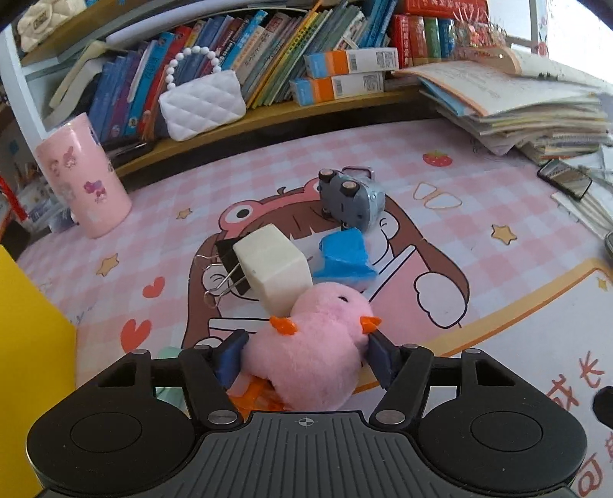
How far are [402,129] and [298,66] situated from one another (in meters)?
0.200

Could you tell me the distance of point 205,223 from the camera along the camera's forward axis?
28.2 centimetres

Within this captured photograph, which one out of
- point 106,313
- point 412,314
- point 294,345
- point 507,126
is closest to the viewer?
point 294,345

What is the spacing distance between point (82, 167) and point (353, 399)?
379mm

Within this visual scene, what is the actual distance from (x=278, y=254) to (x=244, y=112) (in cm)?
33.4

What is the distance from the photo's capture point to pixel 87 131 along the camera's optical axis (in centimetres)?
25.0

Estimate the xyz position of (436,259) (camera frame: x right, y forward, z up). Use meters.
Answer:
(0.097, 0.201, 0.004)

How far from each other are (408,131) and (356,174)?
0.208 metres

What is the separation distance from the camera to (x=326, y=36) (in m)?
0.361

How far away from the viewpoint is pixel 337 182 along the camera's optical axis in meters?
0.219

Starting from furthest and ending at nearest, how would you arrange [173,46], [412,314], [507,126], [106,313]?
[173,46], [507,126], [106,313], [412,314]

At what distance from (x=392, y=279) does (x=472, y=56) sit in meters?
0.422

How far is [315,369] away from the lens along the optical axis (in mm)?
110

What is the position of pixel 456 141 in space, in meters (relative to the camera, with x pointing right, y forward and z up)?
(0.206, 0.331, 0.170)

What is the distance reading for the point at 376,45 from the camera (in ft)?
1.241

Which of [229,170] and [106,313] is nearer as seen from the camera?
[106,313]

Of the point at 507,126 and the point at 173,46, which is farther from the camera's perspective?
the point at 173,46

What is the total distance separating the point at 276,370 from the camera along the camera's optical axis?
111 millimetres

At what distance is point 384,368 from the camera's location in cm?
10.5

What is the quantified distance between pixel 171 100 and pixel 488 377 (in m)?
0.459

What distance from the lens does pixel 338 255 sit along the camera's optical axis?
0.612ft

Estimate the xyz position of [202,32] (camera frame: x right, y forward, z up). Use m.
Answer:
(-0.168, 0.319, 0.369)

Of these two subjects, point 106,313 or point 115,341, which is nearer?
point 115,341
